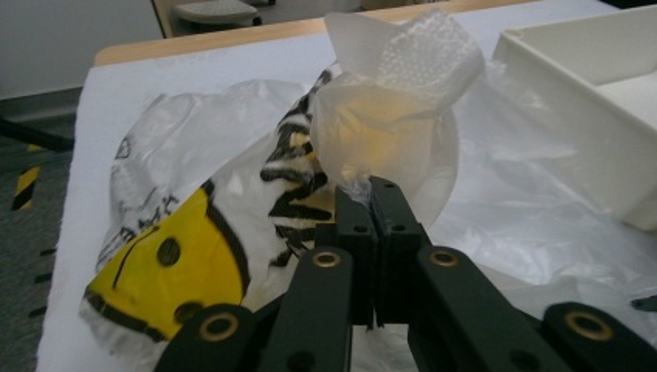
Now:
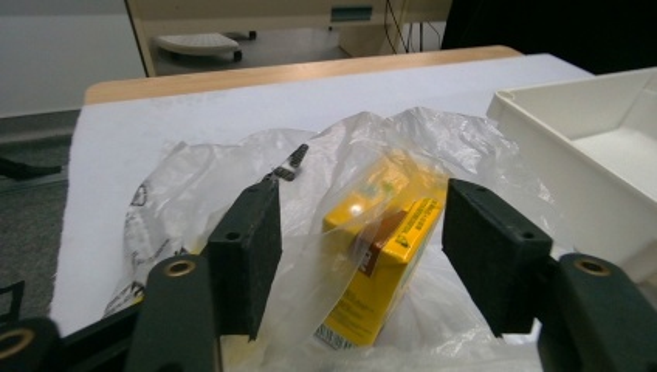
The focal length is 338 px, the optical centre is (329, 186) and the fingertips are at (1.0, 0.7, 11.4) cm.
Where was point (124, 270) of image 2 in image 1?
[113, 218]
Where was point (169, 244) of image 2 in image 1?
[157, 191]
